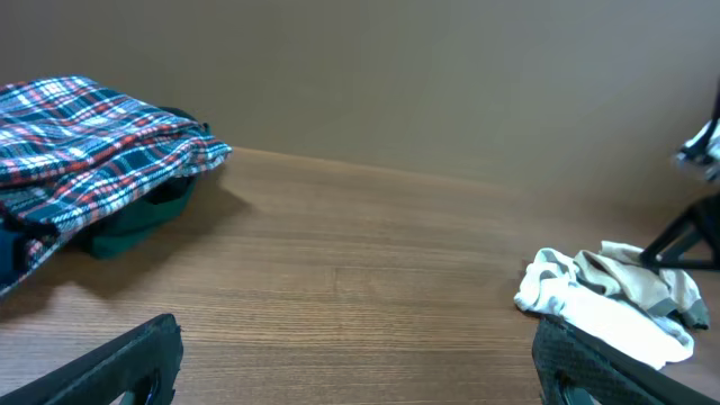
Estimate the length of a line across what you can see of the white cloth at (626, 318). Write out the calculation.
Real span ≈ 19.8 cm
Edge pixels: (525, 274), (693, 348)
Apparent span = √((693 - 525)² + (348 - 274)²) = 184 px
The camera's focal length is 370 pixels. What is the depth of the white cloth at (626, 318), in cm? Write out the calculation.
Depth = focal length × real span / apparent span = 370 × 19.8 / 184 = 39.8 cm
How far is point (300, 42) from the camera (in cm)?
52.2
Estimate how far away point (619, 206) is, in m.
0.757
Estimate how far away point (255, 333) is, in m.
0.293
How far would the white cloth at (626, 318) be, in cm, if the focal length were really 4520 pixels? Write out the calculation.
Depth = focal length × real span / apparent span = 4520 × 19.8 / 184 = 486.4 cm
